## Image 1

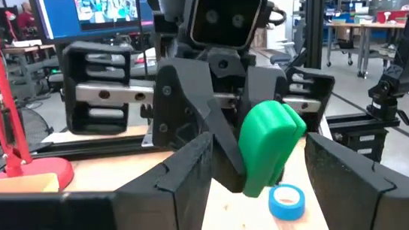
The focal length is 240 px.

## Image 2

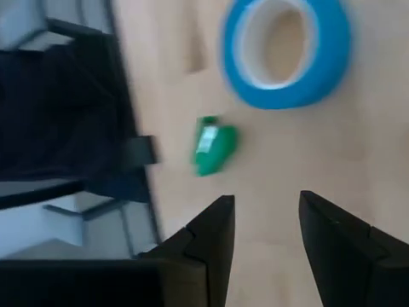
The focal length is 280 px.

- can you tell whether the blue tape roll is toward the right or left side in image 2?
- right
